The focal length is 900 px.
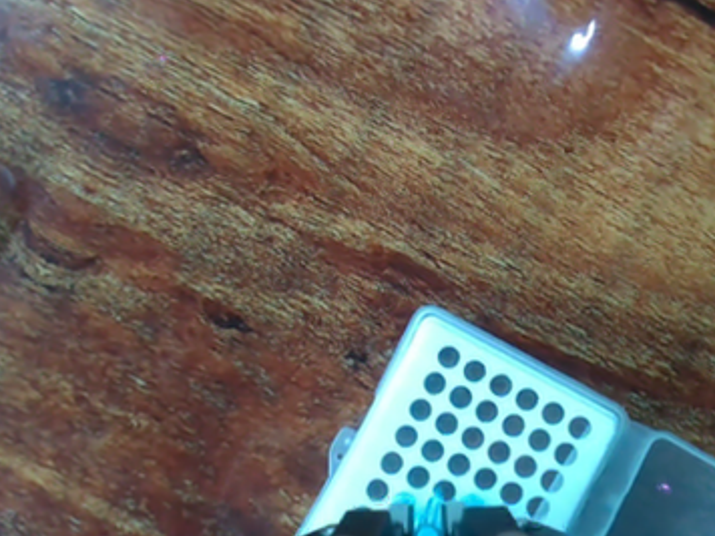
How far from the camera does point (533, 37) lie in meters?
0.38

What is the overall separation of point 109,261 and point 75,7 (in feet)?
0.36

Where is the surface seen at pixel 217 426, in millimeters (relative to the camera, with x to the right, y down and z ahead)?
(-57, 65, 381)

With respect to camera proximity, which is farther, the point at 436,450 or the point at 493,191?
the point at 493,191

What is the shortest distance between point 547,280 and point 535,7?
116 millimetres

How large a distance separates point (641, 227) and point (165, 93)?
20.8 centimetres

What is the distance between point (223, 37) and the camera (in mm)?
390

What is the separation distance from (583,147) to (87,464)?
0.799ft

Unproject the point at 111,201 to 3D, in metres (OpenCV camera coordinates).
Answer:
(-0.102, -0.028, 0.390)

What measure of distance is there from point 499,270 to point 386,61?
0.329ft

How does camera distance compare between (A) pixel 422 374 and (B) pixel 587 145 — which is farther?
(B) pixel 587 145

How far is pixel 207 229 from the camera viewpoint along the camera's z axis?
38.6 centimetres

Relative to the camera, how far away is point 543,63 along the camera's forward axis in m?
0.38

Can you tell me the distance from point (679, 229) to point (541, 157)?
6.6cm

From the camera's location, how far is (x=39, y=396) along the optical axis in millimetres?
387

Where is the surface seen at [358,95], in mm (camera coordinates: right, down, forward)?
(1, -73, 385)

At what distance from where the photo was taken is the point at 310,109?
0.39 metres

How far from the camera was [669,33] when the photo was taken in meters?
0.38

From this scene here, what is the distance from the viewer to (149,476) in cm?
38.2

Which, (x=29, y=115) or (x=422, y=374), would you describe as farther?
(x=29, y=115)

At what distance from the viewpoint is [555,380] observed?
1.052 ft
